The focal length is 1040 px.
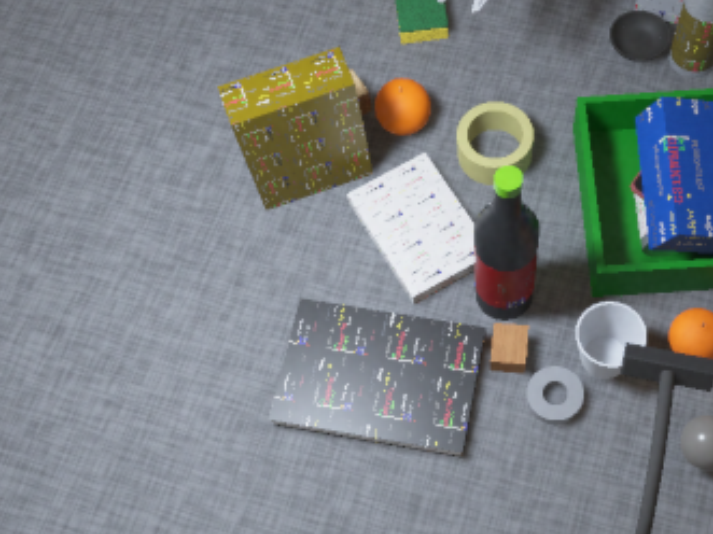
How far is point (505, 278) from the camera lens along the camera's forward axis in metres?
1.222

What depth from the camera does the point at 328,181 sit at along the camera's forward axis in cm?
143.5

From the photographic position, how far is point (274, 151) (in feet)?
4.376

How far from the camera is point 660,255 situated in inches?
52.83

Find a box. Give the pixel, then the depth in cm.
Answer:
[298, 128], 130.6 cm

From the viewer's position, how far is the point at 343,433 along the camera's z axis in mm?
1289

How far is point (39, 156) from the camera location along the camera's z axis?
1.531 meters

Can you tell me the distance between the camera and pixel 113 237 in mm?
1459

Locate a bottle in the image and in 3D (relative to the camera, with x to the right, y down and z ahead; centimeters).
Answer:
(505, 248), at (16.9, -2.0, 116.3)

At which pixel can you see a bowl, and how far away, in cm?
(638,35), 150.0 cm

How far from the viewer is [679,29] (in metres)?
1.408
